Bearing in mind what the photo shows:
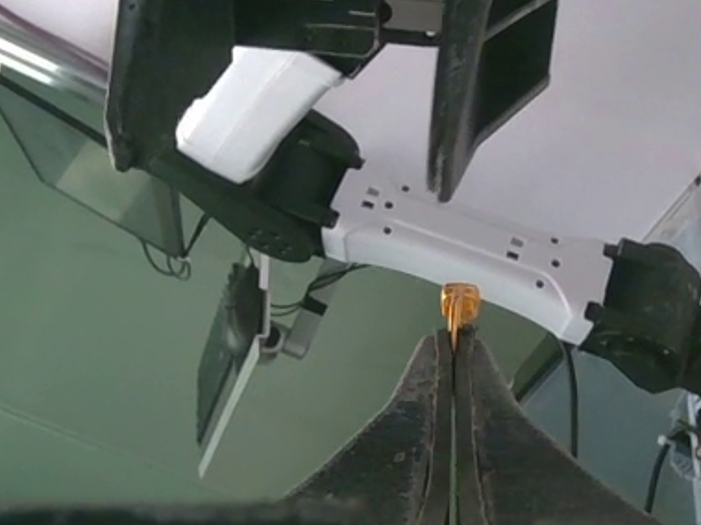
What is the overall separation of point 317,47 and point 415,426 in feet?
0.482

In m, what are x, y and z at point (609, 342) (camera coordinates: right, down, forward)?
(0.175, 0.054, 0.522)

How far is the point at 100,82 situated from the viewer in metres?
0.894

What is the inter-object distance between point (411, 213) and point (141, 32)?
397 millimetres

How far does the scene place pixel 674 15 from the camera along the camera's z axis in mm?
710

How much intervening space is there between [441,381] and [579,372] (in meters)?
0.808

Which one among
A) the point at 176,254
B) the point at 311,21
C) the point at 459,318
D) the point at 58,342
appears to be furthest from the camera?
the point at 58,342

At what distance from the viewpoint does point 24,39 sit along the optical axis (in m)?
0.890

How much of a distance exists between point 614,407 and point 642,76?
328mm

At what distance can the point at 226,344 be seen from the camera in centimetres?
86.3

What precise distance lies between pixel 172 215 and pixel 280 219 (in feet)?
1.408

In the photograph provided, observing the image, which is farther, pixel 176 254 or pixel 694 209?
pixel 176 254

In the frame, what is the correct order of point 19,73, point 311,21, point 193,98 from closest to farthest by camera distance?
point 193,98 < point 311,21 < point 19,73

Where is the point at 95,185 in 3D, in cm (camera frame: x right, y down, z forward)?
(-27.7, -8.5, 92.8)

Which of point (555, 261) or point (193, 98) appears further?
point (555, 261)

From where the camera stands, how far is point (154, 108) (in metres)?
0.172

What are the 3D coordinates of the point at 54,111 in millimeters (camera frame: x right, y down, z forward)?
(-287, -149, 831)

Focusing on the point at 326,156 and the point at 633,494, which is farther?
the point at 633,494

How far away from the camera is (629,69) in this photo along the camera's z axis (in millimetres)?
756

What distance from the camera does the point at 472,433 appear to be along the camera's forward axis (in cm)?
9.6

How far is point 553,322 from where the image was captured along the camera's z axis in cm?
53.0

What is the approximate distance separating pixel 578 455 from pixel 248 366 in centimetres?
34.6

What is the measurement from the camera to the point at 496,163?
0.867m
